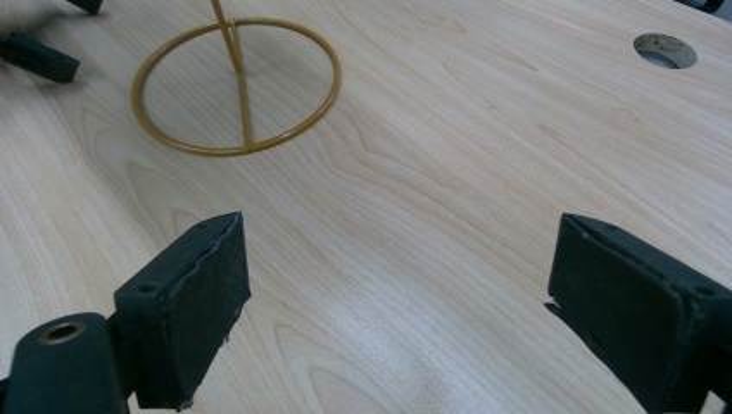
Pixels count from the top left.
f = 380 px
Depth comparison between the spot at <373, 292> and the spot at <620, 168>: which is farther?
The spot at <620, 168> is the farther one.
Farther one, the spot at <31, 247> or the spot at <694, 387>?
The spot at <31, 247>, by depth.
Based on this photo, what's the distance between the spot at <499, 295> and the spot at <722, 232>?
Around 147mm.
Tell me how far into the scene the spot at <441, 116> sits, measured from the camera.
272mm, roughly.
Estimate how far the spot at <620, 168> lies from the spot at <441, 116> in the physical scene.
About 124mm apart.
